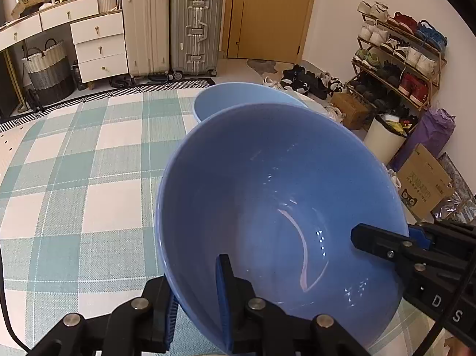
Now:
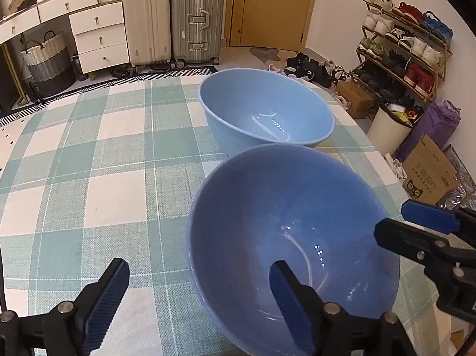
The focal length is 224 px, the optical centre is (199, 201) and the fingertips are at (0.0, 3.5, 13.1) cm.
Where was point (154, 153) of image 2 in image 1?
[151, 163]
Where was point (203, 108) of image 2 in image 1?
[196, 121]
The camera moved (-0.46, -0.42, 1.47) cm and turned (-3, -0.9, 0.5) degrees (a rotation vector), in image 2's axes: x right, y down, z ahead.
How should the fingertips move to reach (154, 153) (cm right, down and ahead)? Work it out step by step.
In image 1: (151, 163)
Lens distortion: small
Without the rotation = (151, 163) rotated by (3, 0.9, -0.5) degrees = (154, 151)
Disparity in y = 151 − 153 = -2 px, too small to triangulate
Depth by eye ≈ 35.3 cm
Right of the camera ≈ -7.2 cm
Down from the camera ≈ -7.9 cm
From the fingertips = (right, down, depth) − fingertips = (-7.2, -7.9, 35.3) − (0.0, 3.5, 13.1) = (-7.2, -11.4, 22.2) cm
Between the fingers? no
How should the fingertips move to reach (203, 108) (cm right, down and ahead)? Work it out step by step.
In image 1: (196, 121)
Lens distortion: small
Without the rotation = (196, 121) rotated by (3, 0.9, -0.5) degrees = (199, 108)
Disparity in x = 199 − 203 = -4 px, too small to triangulate
Depth by eye ≈ 25.9 cm
Right of the camera ≈ 0.4 cm
Down from the camera ≈ -11.5 cm
From the fingertips = (right, down, depth) − fingertips = (0.4, -11.5, 25.9) − (0.0, 3.5, 13.1) = (0.4, -15.0, 12.8) cm
Between the fingers? no
